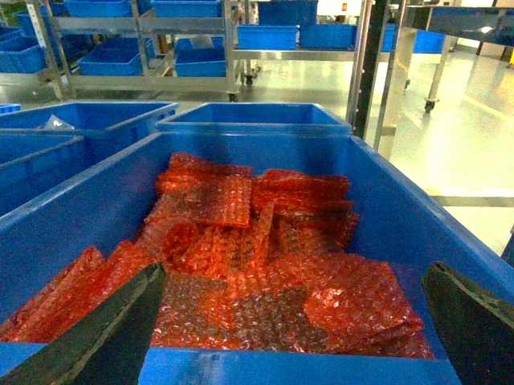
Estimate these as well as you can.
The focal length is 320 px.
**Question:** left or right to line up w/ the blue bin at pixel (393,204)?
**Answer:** Right

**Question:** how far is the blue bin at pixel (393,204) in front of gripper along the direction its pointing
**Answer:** Approx. 21.3 centimeters

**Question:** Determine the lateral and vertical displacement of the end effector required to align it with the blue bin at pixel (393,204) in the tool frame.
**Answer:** Right 12.5 centimeters, down 10.2 centimeters

